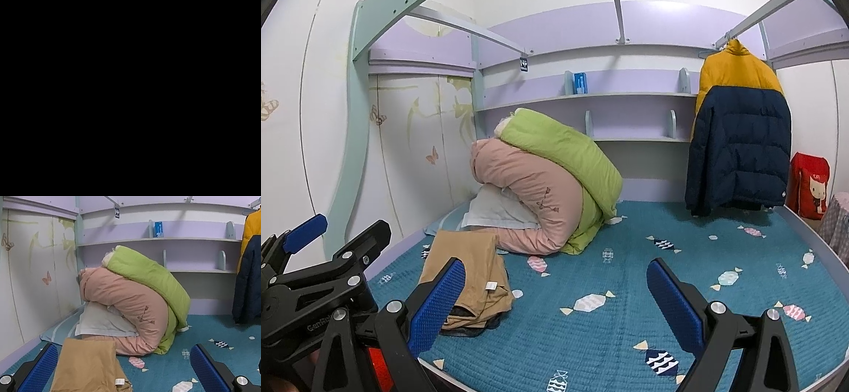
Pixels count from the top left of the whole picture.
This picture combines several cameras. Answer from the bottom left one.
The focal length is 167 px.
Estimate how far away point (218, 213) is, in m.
1.023
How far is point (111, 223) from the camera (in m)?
1.302
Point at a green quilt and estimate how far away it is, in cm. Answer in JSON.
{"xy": [150, 275], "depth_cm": 92.0}
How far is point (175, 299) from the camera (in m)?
0.908
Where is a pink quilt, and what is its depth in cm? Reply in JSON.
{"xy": [124, 308], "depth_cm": 85.1}
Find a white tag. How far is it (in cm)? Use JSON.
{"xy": [119, 381], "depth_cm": 51.2}
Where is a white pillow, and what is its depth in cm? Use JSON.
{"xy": [102, 321], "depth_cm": 89.7}
